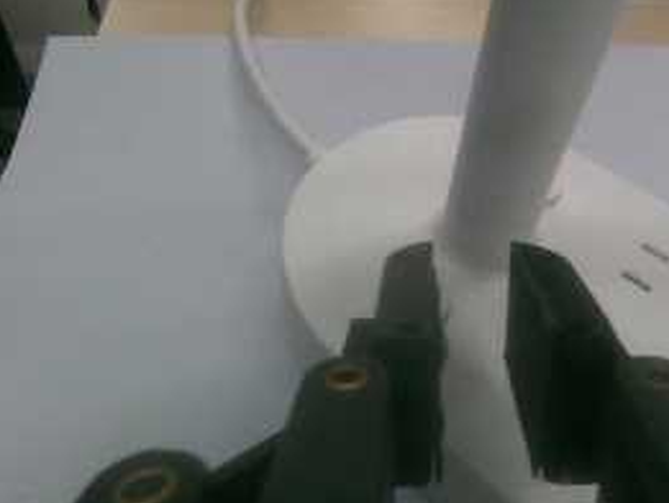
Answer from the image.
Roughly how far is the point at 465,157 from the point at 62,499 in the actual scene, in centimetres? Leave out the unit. 11.8
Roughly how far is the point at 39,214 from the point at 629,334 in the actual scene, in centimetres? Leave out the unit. 17.6
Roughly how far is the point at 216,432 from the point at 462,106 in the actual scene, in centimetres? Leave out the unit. 15.6
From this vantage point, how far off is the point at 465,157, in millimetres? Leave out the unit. 115
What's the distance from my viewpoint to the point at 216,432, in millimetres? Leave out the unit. 143
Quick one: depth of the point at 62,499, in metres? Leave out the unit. 0.135
